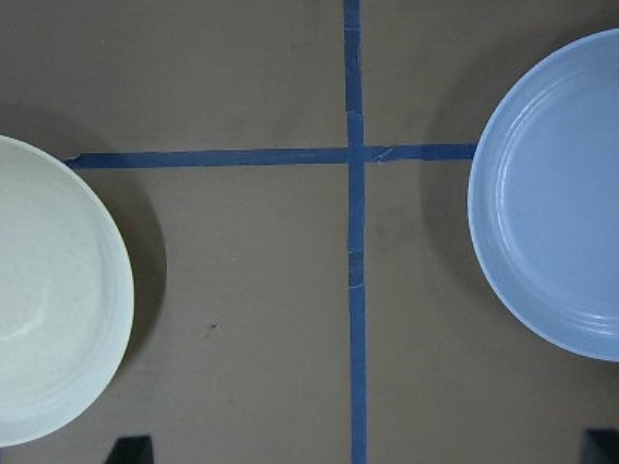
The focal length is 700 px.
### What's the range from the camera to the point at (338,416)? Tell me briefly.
18.5 inches from the camera.

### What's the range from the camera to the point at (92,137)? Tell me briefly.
17.5 inches from the camera.

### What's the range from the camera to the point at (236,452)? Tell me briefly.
18.7 inches from the camera.

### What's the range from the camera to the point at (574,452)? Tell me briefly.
18.4 inches from the camera.

